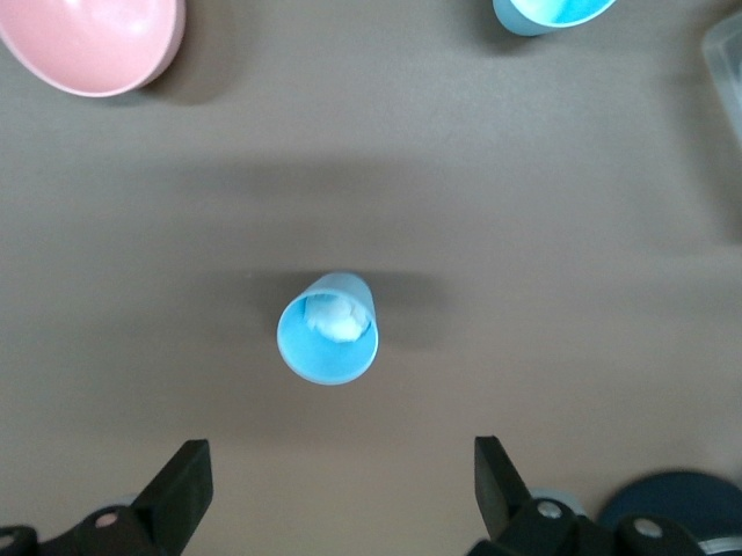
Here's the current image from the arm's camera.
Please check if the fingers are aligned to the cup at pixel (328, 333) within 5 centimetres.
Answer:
Yes
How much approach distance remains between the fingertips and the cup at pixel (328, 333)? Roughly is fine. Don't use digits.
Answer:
Twenty-three centimetres
